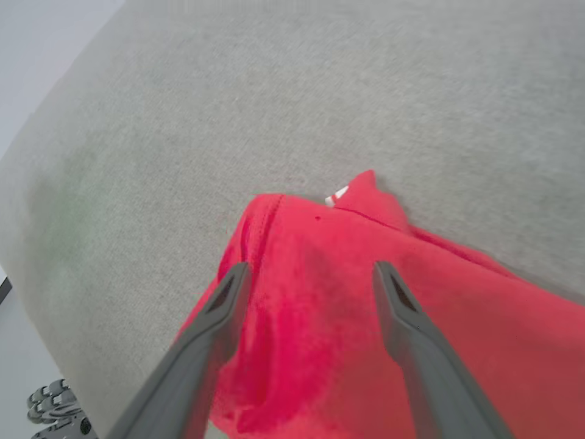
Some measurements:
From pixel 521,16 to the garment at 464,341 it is 9.5 inches.
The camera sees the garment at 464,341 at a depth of 5.0 inches.
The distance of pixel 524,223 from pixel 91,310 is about 12.7 inches.
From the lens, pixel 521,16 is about 8.2 inches away.
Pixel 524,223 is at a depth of 5.9 inches.
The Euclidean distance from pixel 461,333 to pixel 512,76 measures 6.7 inches.
